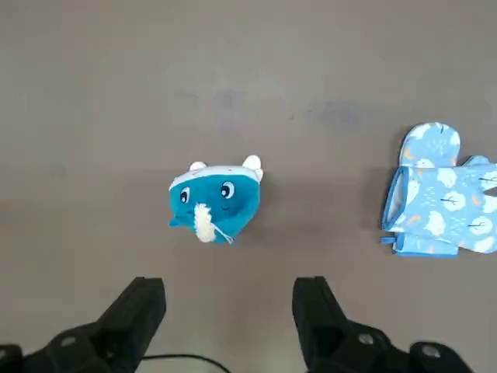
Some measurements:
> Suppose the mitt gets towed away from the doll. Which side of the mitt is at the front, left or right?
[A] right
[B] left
A
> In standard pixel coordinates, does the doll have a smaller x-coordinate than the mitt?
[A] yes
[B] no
A
